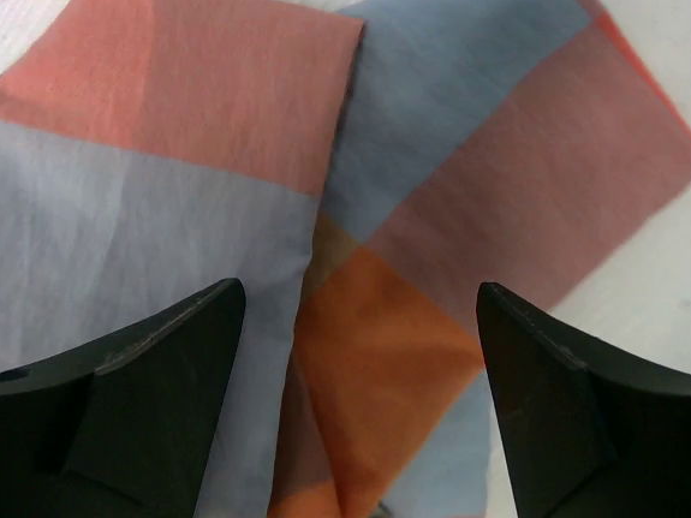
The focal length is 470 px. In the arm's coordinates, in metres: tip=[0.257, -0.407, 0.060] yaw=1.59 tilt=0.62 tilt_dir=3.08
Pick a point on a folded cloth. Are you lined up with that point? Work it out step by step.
Folded cloth: at (454, 158)
Spot straight below the gripper: (358, 264)
Offset right in the image: about 0.034 m
Offset up in the image: about 0.039 m
Image right, in the arm's axes = (cos(yaw), sin(yaw)) = (cos(1.59), sin(1.59)) = (-0.019, 1.000)
Image up, in the arm's axes = (-sin(yaw), cos(yaw)) = (-1.000, -0.019)
Move = offset right * image right + offset up * image up = 0.034 * (-0.019, 1.000) + 0.039 * (-1.000, -0.019) = (-0.040, 0.033) m
Goal = tip + move = (0.257, -0.407) + (-0.040, 0.033) = (0.217, -0.374) m
Distance to move = sqrt((-0.040)^2 + 0.033^2) = 0.052 m
Lined up (within 0.02 m)? 0.052 >= 0.02, so no
